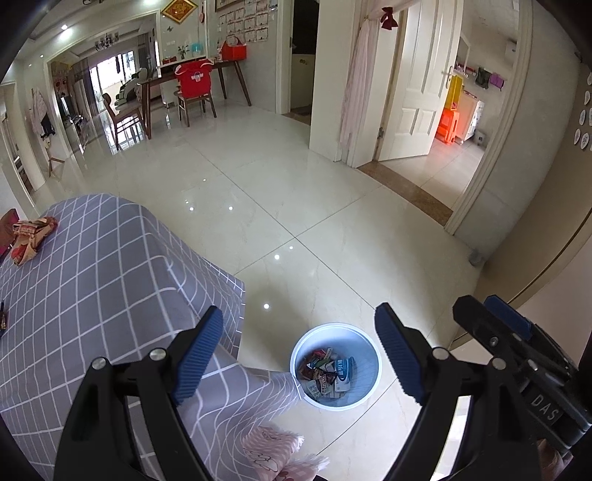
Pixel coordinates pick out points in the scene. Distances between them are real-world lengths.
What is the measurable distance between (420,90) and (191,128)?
2.351 meters

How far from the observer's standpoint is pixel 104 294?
0.145 metres

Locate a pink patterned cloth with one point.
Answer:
[274, 451]

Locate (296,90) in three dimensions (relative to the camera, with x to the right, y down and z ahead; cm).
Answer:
(-1.1, -188.1, 228.4)

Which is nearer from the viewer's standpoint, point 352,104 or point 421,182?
point 352,104

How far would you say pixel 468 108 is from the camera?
6.381 feet

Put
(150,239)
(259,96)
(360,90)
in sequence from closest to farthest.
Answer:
(150,239)
(360,90)
(259,96)

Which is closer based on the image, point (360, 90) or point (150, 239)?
point (150, 239)

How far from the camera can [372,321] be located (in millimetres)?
861

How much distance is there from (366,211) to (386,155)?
0.760 metres

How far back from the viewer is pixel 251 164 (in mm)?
1574

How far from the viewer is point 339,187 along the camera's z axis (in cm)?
143.2

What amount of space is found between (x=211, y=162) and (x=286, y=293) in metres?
1.249

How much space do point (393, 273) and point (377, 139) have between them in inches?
44.49

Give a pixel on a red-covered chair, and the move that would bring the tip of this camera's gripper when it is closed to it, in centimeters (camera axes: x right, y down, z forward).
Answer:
[194,83], offset (-112.9, -183.2, 172.1)

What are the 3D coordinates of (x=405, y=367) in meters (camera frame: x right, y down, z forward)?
(0.039, 0.044, 0.067)

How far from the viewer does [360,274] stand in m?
1.007

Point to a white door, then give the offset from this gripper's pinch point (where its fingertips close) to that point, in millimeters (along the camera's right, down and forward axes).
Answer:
[418, 74], offset (910, -1323, 1025)

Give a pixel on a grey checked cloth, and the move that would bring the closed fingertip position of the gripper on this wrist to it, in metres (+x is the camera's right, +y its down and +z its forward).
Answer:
(111, 289), offset (-0.163, 0.003, 0.018)

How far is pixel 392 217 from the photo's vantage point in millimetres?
1273

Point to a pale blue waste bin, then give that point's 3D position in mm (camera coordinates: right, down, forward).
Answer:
(366,355), at (205, 320, 594)

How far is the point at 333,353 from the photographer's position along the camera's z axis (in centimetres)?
72.1
